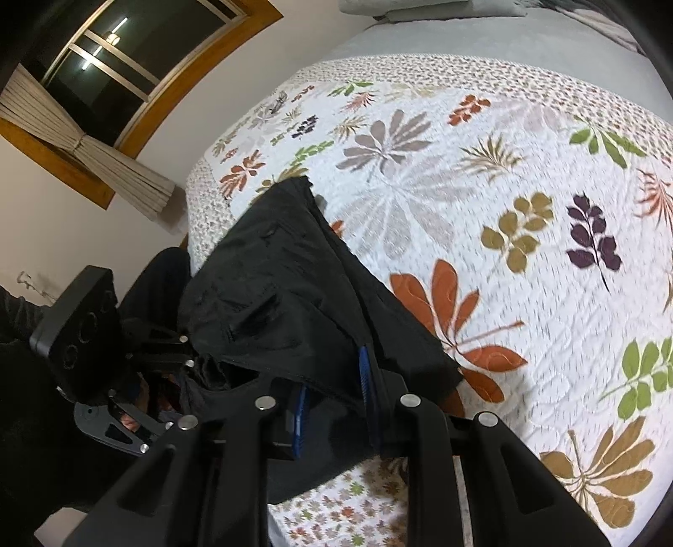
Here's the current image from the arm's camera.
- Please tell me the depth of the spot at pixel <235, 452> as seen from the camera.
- 5.5 cm
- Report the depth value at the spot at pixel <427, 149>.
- 31.4 cm
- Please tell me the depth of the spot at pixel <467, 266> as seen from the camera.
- 21.2 cm
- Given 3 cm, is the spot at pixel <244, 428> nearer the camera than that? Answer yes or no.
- no
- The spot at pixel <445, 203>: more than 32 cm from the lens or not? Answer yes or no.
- no
